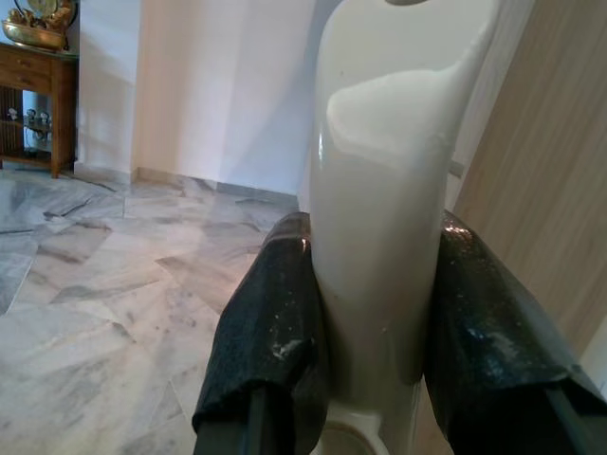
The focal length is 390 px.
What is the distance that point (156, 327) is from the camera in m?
1.24

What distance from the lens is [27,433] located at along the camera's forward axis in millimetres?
840

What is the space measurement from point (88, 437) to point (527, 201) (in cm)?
106.5

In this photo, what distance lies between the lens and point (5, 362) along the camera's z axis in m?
0.99

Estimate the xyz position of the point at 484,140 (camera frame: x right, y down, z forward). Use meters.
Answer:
(0.331, -0.149, 0.708)

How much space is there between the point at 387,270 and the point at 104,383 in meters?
1.16

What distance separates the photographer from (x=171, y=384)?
3.428 ft

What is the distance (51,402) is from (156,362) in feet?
0.86

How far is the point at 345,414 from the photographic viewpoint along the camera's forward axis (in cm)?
6.7

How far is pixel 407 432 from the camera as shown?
0.07 m

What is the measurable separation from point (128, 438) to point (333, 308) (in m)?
1.03

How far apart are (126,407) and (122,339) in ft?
0.84

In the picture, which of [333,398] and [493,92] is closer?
[333,398]

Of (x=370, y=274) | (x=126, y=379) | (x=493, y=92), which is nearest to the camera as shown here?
(x=370, y=274)

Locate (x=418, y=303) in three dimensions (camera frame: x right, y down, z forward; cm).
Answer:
(1.8, 1.3, 6.2)

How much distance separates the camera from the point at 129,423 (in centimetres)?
91.2

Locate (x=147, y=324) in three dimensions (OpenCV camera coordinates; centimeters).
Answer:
(-51.1, 33.5, 124.2)

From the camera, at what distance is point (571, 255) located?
0.80m

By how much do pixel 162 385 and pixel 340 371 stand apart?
1127 mm

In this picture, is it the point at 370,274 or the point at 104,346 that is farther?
the point at 104,346

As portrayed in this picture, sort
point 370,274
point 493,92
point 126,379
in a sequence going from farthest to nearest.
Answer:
1. point 126,379
2. point 493,92
3. point 370,274

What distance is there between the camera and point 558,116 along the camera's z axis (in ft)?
2.25

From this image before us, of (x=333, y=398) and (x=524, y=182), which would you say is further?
(x=524, y=182)
